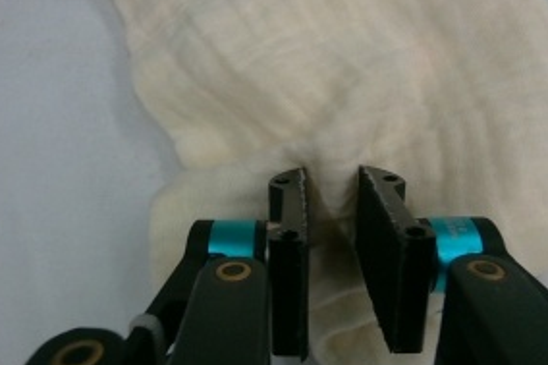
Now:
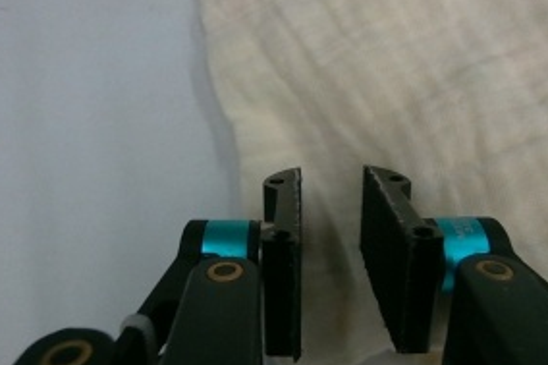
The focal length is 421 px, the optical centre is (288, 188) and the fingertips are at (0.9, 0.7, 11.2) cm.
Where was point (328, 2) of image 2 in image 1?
[239, 7]
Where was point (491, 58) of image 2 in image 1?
[391, 57]
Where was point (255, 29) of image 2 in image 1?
[171, 41]
